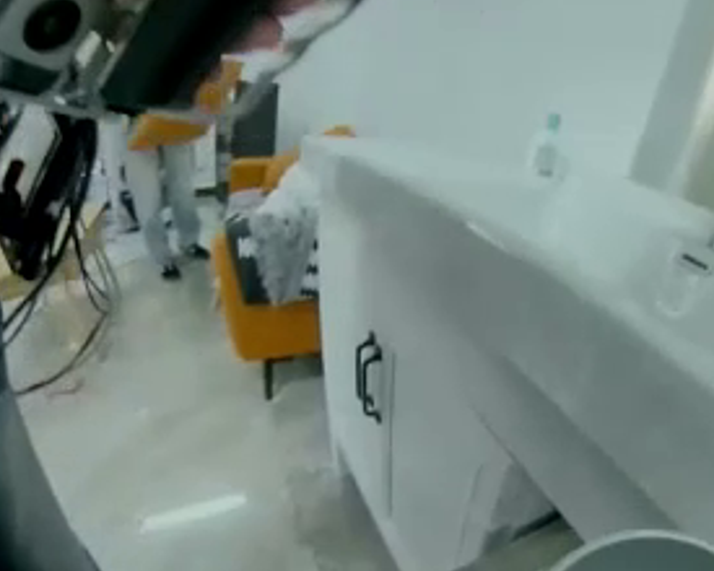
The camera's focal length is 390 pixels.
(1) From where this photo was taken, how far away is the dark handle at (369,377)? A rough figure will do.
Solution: It's 0.58 m away.
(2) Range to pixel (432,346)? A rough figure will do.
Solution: It's about 0.36 m away.
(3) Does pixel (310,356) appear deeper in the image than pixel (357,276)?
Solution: Yes
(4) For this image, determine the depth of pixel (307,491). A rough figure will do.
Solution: Close to 1.06 m.
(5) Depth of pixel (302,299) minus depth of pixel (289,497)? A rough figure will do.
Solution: Pixel (302,299) sits 0.20 m further back.
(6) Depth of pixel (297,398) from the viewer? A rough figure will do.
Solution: It's roughly 1.42 m from the lens.
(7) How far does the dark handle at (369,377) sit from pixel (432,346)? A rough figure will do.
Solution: Straight line: 0.24 m.
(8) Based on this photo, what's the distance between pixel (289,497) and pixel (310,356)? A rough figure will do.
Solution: That's roughly 0.65 m.
